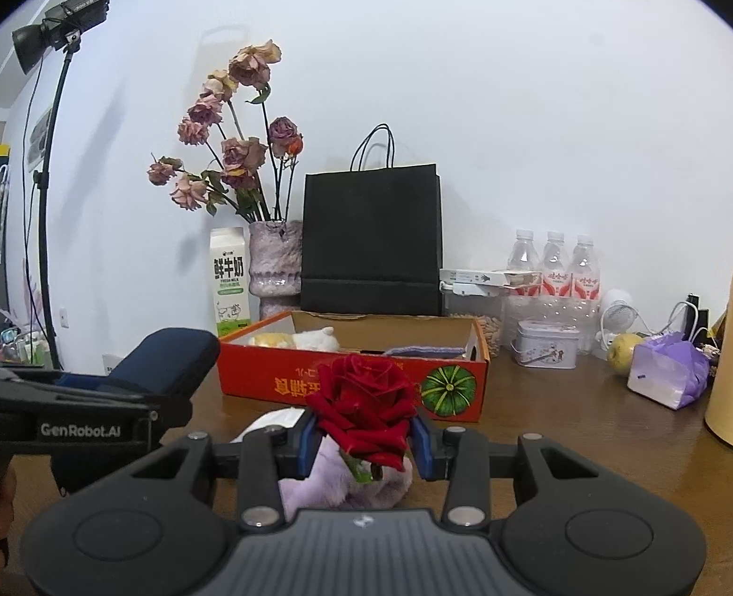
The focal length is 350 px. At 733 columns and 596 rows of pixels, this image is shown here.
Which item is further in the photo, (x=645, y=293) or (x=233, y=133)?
(x=233, y=133)

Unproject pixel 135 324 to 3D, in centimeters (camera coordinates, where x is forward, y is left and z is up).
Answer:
(99.4, 77.5, -7.1)

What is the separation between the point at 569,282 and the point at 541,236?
107 millimetres

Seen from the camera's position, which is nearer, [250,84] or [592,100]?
[250,84]

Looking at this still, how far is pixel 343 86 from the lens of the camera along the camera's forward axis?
69.2cm

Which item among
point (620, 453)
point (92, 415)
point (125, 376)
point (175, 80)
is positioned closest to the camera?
point (92, 415)

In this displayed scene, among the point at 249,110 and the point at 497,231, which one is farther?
the point at 249,110

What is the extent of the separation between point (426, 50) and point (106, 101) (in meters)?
1.240

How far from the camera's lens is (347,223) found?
0.620 m

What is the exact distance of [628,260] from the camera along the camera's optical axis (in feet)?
1.839

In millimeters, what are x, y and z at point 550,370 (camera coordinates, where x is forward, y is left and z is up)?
(503, -298, -112)

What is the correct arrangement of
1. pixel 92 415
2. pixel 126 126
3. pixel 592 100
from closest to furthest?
pixel 92 415
pixel 592 100
pixel 126 126

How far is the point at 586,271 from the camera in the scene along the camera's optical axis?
56.0cm

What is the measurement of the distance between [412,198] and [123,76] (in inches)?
50.93

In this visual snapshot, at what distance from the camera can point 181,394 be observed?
0.178 m

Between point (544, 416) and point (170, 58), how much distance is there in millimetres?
1371

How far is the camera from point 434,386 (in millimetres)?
353

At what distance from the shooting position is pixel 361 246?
0.615m

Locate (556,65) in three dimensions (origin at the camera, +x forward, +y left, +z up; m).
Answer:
(0.543, -0.398, 0.508)

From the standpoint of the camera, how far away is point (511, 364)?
543 mm

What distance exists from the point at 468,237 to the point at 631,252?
35.1 centimetres

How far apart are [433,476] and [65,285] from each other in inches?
68.47

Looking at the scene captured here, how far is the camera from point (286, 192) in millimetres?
758
